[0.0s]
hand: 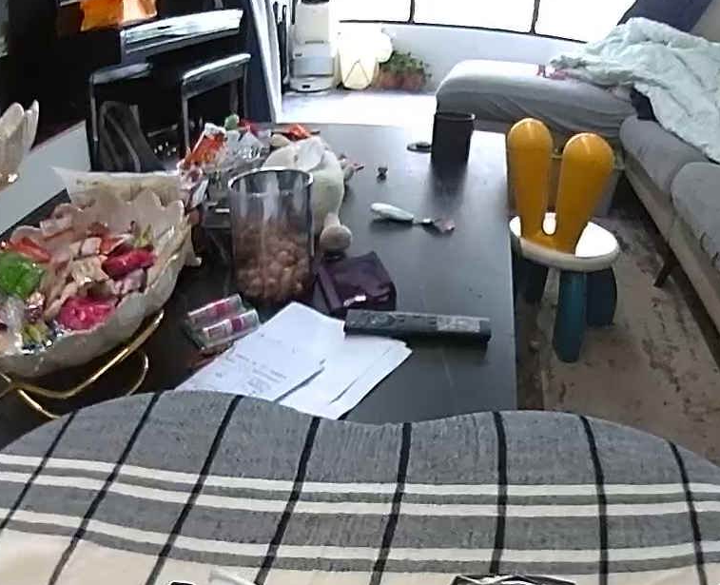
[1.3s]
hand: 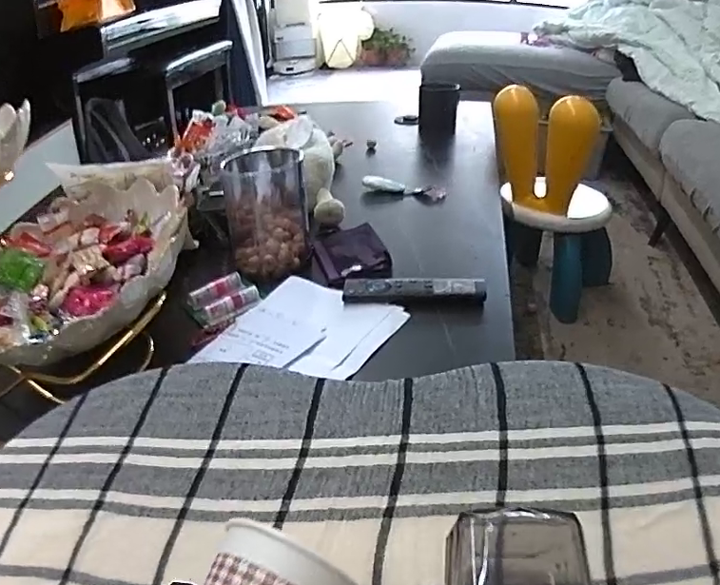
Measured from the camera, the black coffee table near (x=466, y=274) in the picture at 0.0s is 78 centimeters away.
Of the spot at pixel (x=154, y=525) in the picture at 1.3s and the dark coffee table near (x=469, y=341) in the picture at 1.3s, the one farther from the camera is the dark coffee table near (x=469, y=341) in the picture at 1.3s.
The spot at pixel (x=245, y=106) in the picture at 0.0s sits 318 centimeters from the camera.
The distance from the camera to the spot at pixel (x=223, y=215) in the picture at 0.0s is 80 centimeters.
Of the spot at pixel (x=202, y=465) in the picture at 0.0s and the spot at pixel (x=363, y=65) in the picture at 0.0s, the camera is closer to the spot at pixel (x=202, y=465) in the picture at 0.0s.
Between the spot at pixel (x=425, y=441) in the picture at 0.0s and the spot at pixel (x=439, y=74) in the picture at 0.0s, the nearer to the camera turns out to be the spot at pixel (x=425, y=441) in the picture at 0.0s.
